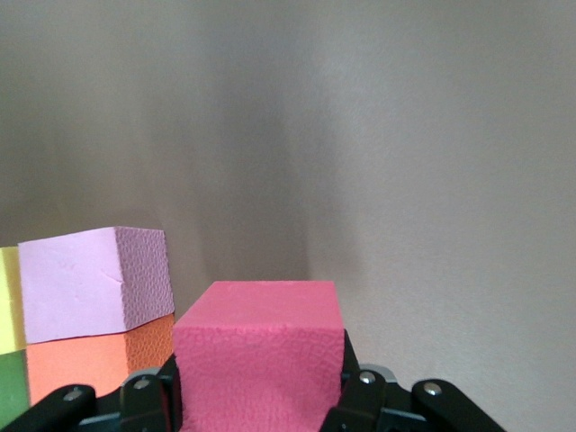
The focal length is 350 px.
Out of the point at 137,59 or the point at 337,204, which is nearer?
the point at 337,204

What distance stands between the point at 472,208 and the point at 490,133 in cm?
5.1

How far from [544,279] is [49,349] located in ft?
0.98

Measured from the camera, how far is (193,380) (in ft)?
0.39

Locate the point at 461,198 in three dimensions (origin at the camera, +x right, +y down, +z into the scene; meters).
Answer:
(0.111, -0.012, 0.226)

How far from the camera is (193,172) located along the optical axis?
0.835ft

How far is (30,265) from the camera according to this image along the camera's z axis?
0.20 meters

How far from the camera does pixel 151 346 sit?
215 millimetres

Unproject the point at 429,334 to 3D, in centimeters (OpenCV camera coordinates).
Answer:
(8.9, 7.5, 22.2)

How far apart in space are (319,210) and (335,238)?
2.2 centimetres

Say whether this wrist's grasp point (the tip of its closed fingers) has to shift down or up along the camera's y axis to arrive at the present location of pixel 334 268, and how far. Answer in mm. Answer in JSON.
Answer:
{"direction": "up", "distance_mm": 25}

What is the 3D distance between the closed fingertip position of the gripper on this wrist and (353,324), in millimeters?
85

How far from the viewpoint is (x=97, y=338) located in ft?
0.63

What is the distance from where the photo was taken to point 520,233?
0.22 m

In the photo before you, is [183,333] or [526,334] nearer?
[183,333]

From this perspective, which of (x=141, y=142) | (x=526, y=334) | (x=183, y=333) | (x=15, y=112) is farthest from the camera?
(x=15, y=112)

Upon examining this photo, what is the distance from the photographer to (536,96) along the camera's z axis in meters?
0.22

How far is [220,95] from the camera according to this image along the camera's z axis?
0.841ft

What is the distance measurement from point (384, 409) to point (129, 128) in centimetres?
25.6

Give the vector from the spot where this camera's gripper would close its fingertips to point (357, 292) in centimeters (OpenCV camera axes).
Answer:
(5.6, -1.0, 6.7)

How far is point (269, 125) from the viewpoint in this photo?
24.9cm

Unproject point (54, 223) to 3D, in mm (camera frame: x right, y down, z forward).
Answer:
(-184, 5, 269)

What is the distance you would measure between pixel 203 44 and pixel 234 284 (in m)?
0.19

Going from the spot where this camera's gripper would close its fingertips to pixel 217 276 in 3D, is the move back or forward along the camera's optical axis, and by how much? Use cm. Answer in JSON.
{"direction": "forward", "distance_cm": 8.2}

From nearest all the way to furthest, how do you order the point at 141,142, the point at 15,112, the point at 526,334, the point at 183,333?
the point at 183,333, the point at 526,334, the point at 141,142, the point at 15,112

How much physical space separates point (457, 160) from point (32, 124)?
0.33 metres
